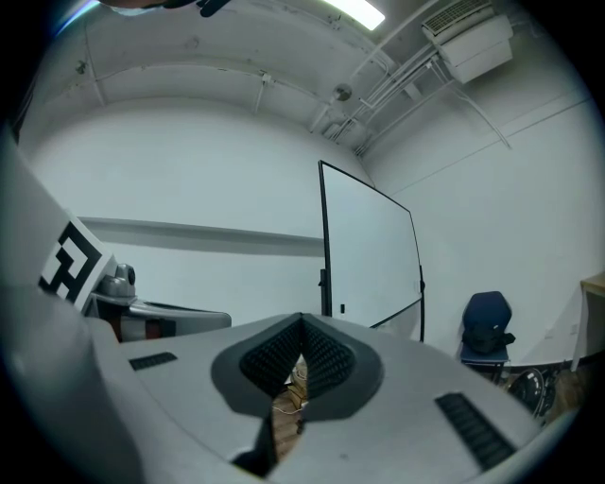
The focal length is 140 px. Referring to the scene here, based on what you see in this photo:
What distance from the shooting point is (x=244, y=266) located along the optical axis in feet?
3.324

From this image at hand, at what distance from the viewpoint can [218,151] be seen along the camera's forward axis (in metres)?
1.001

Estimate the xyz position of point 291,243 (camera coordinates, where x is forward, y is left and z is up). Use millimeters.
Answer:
(1265, 103, -17)

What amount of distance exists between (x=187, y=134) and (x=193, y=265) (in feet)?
3.757

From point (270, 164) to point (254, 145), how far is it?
0.900 feet

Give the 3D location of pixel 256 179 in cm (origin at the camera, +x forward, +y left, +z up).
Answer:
(112.6, 39.5, 53.1)

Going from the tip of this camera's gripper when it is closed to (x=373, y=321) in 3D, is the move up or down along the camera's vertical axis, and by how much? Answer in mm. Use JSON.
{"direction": "down", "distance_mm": 371}

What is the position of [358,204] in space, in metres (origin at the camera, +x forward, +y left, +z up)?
(0.783, -0.322, 0.214)

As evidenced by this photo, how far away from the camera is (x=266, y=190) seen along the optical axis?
3.763 feet

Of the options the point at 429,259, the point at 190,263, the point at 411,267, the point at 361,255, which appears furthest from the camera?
the point at 429,259

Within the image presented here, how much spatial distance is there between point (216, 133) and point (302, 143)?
37.33 inches

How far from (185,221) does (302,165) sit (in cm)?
120.2

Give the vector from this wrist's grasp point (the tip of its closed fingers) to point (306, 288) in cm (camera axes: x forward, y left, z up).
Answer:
(113.5, -3.9, -37.1)

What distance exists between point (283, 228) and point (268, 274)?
38.8cm

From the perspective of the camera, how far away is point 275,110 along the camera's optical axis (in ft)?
4.549

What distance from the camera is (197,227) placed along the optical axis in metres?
0.830

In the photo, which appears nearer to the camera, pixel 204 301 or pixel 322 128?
pixel 204 301

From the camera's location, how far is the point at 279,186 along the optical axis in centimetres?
122.0

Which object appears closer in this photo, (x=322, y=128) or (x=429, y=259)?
(x=429, y=259)

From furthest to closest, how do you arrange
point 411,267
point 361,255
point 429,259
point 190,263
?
1. point 429,259
2. point 411,267
3. point 190,263
4. point 361,255

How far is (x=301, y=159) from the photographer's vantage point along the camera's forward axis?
144.2 centimetres

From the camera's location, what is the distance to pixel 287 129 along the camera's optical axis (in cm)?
146.9

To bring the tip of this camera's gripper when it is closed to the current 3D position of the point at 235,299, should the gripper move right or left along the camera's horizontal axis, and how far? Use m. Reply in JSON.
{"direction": "left", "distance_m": 0.472}

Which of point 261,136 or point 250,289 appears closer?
point 250,289

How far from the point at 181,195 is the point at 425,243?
2273mm

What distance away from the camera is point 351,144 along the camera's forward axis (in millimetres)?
1952

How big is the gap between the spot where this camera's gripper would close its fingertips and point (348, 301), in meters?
0.562
